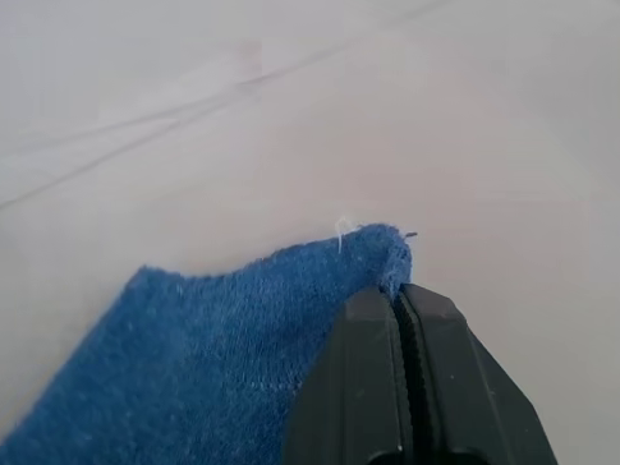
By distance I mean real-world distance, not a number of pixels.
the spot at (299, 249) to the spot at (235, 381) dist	4 cm.
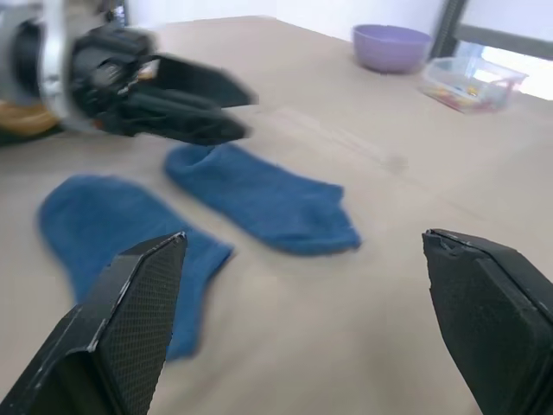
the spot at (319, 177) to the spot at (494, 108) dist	33 cm.
